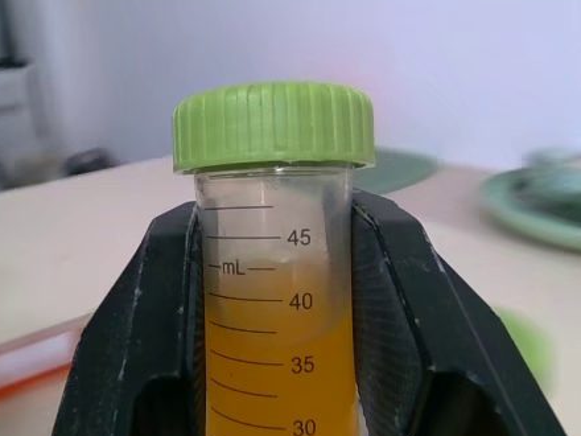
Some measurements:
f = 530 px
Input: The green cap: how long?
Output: 34 mm
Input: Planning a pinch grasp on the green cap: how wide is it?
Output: 13 mm
